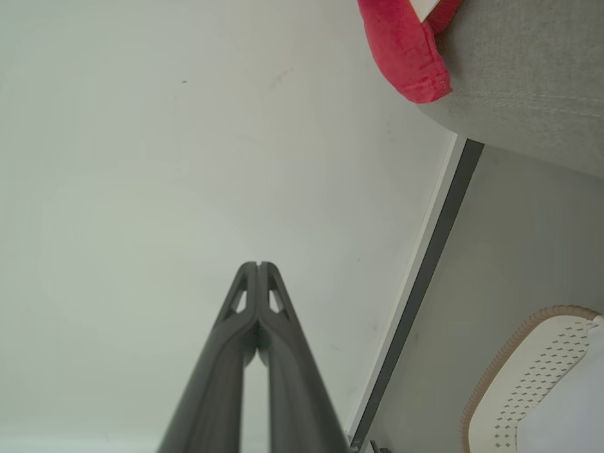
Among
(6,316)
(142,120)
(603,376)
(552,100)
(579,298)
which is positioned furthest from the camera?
(6,316)

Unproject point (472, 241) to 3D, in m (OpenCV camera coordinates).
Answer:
(0.362, 0.034, 0.717)

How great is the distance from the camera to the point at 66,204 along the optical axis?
0.591 meters

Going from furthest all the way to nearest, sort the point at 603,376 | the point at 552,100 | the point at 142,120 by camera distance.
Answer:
the point at 142,120 > the point at 603,376 > the point at 552,100

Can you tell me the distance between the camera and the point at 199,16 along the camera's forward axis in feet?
1.714

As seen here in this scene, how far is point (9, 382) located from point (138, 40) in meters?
0.933

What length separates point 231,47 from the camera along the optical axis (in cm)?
54.7

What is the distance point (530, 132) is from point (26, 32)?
72.1 cm

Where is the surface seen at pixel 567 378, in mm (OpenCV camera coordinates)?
(332, 190, 404)

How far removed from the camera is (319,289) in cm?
75.1

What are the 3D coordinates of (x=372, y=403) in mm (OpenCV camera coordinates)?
(208, 521, 912)

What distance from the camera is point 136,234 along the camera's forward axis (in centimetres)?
63.7

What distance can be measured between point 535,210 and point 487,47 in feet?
1.479

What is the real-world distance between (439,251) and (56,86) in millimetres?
844

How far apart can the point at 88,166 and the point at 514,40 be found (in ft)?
2.156

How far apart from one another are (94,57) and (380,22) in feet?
1.658

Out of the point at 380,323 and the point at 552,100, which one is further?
the point at 380,323

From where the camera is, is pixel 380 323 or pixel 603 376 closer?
pixel 603 376

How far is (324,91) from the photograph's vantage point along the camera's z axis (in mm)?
596

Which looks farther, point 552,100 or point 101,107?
point 101,107

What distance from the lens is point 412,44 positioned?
0.259 metres

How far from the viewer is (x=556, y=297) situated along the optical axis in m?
0.523

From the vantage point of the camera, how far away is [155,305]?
70.5 centimetres
